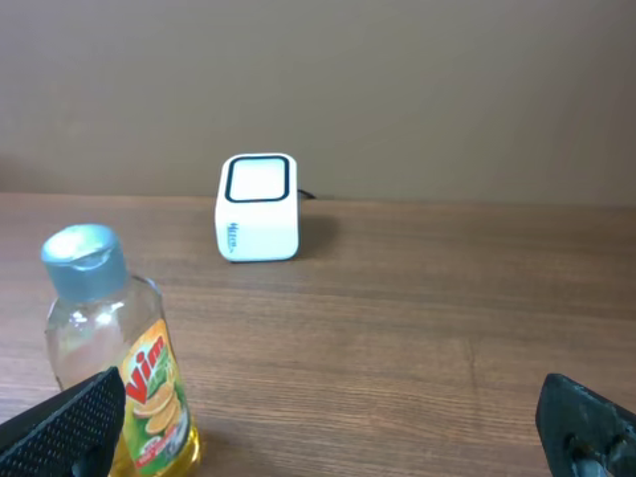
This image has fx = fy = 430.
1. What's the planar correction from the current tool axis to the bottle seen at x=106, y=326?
Left 10.4 cm / down 4.8 cm.
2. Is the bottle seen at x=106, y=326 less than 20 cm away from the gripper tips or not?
Yes.
